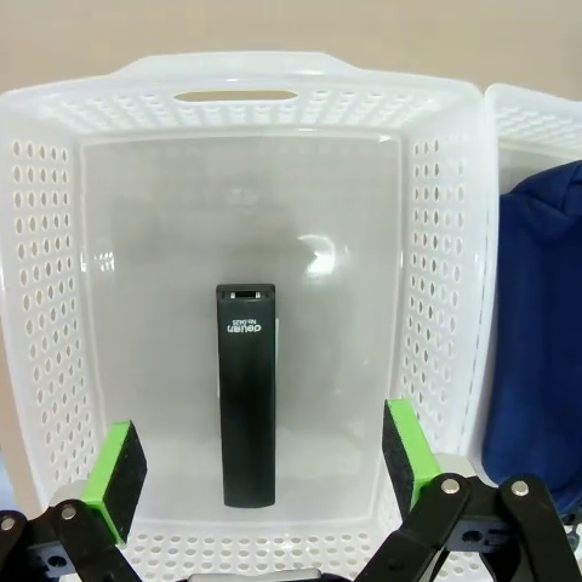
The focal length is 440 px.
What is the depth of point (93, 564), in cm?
7.7
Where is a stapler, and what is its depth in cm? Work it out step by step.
Location: (246, 393)
Opposite edges: (220, 395), (275, 395)
Size in the image = 275 - 220 = 55 px
Physical size ~ 2.8 cm
Distance = focal length * physical size / size in the image = 440 * 2.8 / 55 = 22.4 cm
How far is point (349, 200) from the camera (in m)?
0.23
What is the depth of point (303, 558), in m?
0.26
